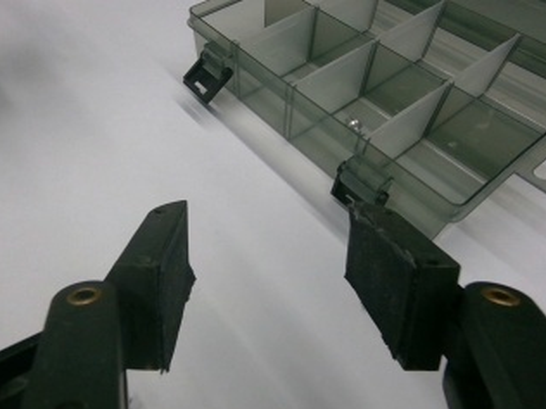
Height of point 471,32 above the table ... 1.2 inches
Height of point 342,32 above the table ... 1.4 inches
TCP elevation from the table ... 2.7 inches
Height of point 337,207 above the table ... 0.0 inches
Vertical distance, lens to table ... 6.5 inches
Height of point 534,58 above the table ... 1.4 inches
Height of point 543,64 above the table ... 1.3 inches
